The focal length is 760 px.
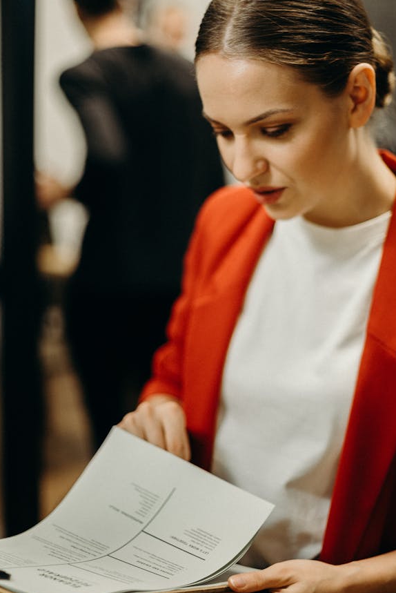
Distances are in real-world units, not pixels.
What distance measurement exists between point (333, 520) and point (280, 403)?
17 centimetres

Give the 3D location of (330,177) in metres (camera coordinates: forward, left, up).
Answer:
(1.00, -0.18, 0.16)

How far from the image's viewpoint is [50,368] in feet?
14.5

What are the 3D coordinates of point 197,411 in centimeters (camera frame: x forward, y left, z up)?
(116, 0, -17)

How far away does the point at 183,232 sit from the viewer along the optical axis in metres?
2.49

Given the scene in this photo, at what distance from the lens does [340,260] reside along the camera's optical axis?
3.60 ft

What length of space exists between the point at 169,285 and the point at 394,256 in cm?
155

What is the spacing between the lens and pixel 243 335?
1.16 m

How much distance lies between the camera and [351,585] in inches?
36.8

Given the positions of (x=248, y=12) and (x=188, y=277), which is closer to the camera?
(x=248, y=12)

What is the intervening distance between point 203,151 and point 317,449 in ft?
5.09

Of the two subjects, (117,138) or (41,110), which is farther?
(41,110)

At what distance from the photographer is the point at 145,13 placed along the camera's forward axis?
5213mm

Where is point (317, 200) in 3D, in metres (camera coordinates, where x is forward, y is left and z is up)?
(1.02, -0.16, 0.13)

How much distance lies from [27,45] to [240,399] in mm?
914

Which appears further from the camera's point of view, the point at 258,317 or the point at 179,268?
the point at 179,268

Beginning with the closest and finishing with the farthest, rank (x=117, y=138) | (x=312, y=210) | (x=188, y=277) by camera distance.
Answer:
(x=312, y=210) < (x=188, y=277) < (x=117, y=138)

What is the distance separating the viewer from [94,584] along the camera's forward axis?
0.84 m

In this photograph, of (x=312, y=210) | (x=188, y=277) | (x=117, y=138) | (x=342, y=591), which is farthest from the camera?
(x=117, y=138)

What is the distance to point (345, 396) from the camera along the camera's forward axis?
1.03 meters

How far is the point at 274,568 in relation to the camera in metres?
0.90

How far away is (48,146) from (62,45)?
67 cm

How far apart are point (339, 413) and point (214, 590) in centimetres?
30
